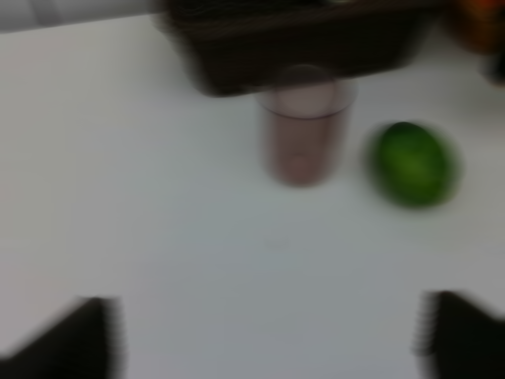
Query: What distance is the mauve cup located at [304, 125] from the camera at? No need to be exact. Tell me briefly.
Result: Roughly 326 mm.
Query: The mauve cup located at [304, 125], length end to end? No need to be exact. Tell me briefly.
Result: About 117 mm, I think.
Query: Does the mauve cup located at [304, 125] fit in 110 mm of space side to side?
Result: yep
